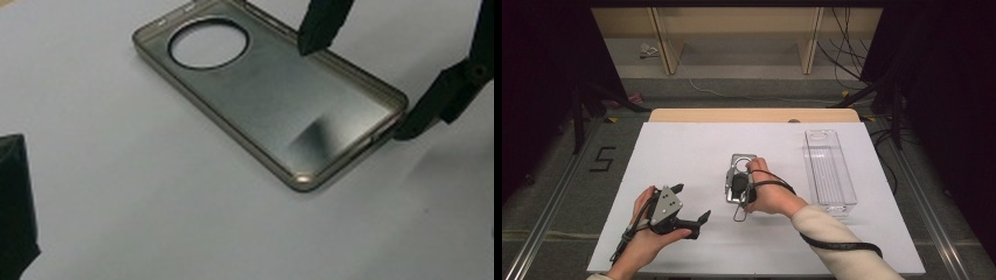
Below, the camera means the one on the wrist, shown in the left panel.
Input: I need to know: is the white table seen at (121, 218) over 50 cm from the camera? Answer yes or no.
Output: No
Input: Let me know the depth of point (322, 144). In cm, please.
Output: Approx. 25.0 cm
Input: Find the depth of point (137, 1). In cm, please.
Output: Approx. 37.2 cm
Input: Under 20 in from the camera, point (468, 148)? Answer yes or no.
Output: Yes
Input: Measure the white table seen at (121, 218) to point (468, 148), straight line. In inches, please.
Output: Approx. 6.7 in
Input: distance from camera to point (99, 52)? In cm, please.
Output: Approx. 32.8 cm
